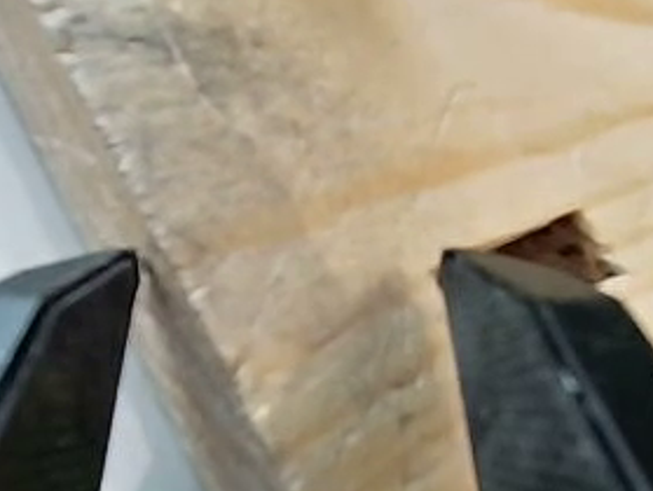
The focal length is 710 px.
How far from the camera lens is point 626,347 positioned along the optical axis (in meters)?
0.071

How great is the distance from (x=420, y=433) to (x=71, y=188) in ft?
0.216

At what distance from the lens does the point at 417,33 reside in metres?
0.139

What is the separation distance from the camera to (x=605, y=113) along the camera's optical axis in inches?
5.92

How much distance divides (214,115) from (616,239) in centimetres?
7.6

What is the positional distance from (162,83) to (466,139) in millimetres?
55

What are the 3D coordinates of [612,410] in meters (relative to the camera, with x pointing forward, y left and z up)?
(0.064, -0.025, -0.014)

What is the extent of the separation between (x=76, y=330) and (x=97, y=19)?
0.056 m

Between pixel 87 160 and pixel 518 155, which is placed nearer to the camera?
pixel 87 160

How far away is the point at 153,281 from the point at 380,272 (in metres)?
0.034

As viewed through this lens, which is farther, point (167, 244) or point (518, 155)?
point (518, 155)

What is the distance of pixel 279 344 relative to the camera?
97 millimetres

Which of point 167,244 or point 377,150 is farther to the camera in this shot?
point 377,150

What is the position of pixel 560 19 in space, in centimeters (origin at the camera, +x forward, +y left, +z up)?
(16.1, -5.1, 5.0)

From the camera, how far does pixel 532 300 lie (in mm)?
78

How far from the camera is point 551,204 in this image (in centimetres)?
13.1

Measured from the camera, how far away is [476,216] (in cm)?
12.1

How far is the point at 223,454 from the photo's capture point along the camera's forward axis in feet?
0.322

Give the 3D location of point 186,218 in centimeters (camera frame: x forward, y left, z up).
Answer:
(10.0, 2.0, 0.4)

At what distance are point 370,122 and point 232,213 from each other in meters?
0.033

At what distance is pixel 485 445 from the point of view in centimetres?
8.7
